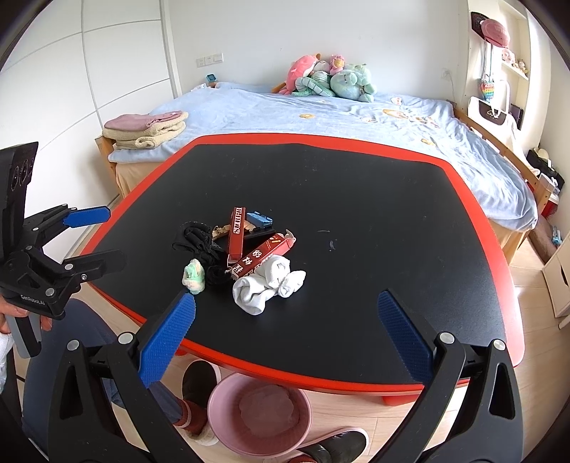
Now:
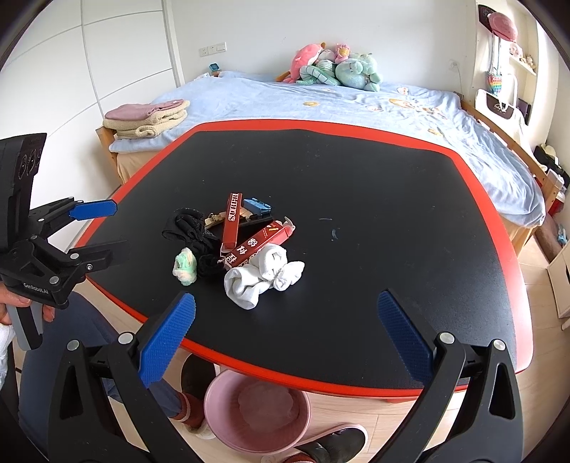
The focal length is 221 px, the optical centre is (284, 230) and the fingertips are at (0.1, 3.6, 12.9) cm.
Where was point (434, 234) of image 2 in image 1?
[426, 243]
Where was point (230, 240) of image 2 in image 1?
[236, 252]
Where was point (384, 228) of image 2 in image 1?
[379, 238]
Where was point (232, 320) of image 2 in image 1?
[239, 325]
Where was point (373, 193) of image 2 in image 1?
[367, 205]
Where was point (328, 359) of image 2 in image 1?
[329, 359]
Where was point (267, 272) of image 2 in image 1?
[273, 281]
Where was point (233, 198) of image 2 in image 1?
[237, 212]
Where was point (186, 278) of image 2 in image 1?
[196, 287]
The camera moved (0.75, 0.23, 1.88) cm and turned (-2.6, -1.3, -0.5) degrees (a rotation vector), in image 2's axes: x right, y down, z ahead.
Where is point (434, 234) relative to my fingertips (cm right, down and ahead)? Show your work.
Same point in image 1: (426, 243)
Lens distortion: too large to triangulate
Estimated depth ≈ 23.4 cm
Right of the camera ≈ 19.1 cm
Down from the camera ≈ 0.5 cm
From the fingertips = (right, down, depth) - fingertips = (19.1, 0.5, 23.4) - (0.1, 3.6, 12.9) = (19.0, -3.1, 10.5) cm
If I closed now, would that point be between the fingertips? no
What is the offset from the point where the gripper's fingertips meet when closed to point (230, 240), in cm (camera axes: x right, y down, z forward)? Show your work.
Same point in image 1: (236, 252)
Lens distortion: small
Corrected for the turn = (236, 252) rotated by (2.6, 1.3, 0.5) degrees = (241, 241)
Parallax in x = 241 - 230 = 11 px
Pixels from centre = 241 - 284 = -43 px
Depth = (focal length × move right - pixels from centre × move ahead) / parallax = (221 × 0.75 - (-43) × 1.88) / 11 = (165.75 - (-80.84)) / 11 = 246.59 / 11 = 22.4 cm
Right of the camera = (x - centre x) × depth / focal length = (230 - 284) × 22.4 / 221 = -5.5 cm
Down from the camera = (y - centre y) × depth / focal length = (240 - 230) × 22.4 / 221 = 1.0 cm
From the fingertips = (right, down, depth) - fingertips = (-5.5, 1.0, 22.4) - (0.1, 3.6, 12.9) = (-5.6, -2.6, 9.5) cm
If I closed now, would that point be between the fingertips? no
